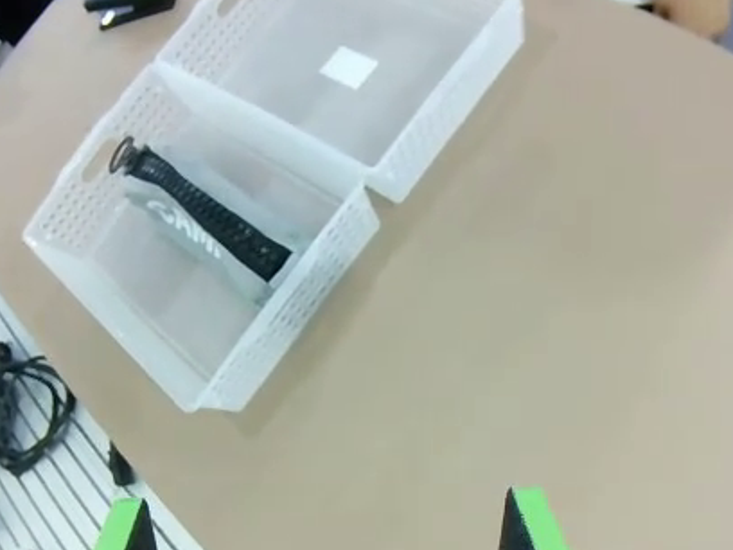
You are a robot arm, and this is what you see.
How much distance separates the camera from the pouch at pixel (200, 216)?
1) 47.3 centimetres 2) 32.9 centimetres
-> 1
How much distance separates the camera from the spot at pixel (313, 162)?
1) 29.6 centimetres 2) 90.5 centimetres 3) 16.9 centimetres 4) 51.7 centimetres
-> 4
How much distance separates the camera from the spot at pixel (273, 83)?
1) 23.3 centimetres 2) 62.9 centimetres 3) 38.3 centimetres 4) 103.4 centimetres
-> 2
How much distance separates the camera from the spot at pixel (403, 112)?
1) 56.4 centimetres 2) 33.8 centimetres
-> 1
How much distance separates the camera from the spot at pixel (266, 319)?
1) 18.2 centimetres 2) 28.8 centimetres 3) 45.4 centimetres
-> 3
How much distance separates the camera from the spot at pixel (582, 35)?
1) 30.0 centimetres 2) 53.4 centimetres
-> 2
